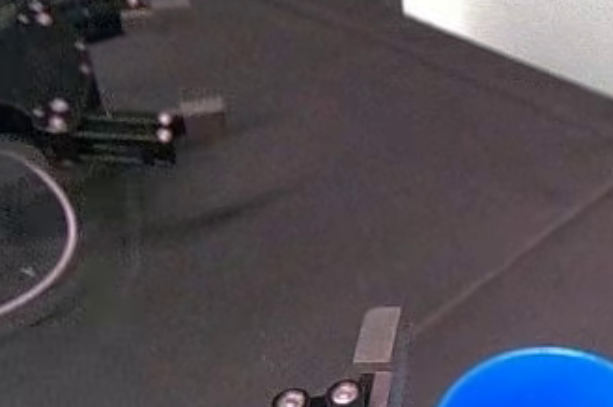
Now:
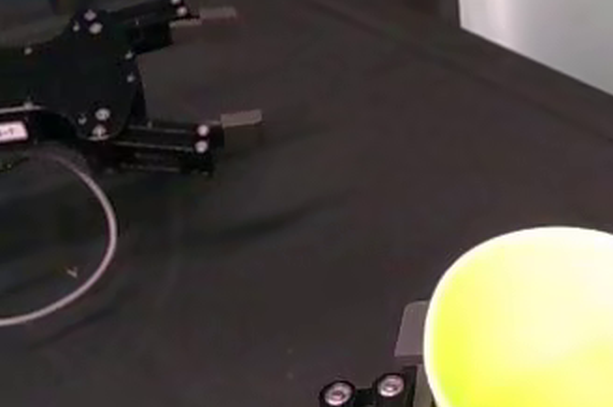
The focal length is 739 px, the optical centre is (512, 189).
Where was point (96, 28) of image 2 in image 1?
[44, 19]
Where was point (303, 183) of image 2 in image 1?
[261, 172]
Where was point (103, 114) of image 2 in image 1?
[60, 106]
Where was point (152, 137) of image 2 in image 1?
[112, 127]
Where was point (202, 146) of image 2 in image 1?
[165, 135]
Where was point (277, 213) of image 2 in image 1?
[237, 202]
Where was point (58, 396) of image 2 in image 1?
[26, 393]
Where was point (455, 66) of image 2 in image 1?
[405, 52]
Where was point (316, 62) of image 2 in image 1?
[264, 52]
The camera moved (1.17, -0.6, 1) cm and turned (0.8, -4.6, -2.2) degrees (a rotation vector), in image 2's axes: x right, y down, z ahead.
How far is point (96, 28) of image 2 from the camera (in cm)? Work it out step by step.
In image 1: (44, 19)
Lens distortion: small
With the camera's turn undone = (44, 19) rotated by (-0.8, 4.6, 2.2) degrees = (131, 21)
Disparity in x = 131 - 96 = 35 px
Pixels from centre = 131 - 512 = -381 px
Depth = (focal length · move right - pixels from centre · move ahead) / disparity = (739 · 1.17 - (-381) · 1) / 35 = (864.63 - (-381)) / 35 = 1245.63 / 35 = 35.6 cm
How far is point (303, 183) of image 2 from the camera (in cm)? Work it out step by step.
In image 1: (261, 172)
Lens distortion: small
With the camera's turn undone = (261, 172) rotated by (-0.8, 4.6, 2.2) degrees = (326, 174)
Disparity in x = 326 - 303 = 23 px
Pixels from centre = 326 - 512 = -186 px
Depth = (focal length · move right - pixels from centre · move ahead) / disparity = (739 · 1.17 - (-186) · 1) / 23 = (864.63 - (-186)) / 23 = 1050.63 / 23 = 45.7 cm
